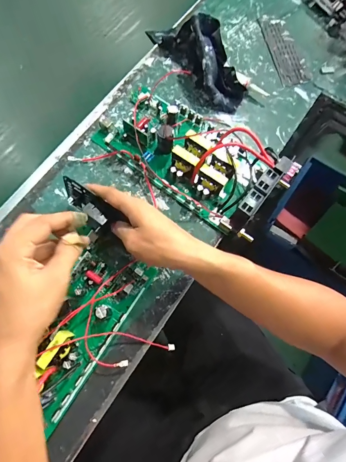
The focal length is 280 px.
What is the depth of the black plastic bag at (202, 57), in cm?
45.1
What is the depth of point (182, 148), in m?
0.377
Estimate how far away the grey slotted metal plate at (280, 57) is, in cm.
49.5
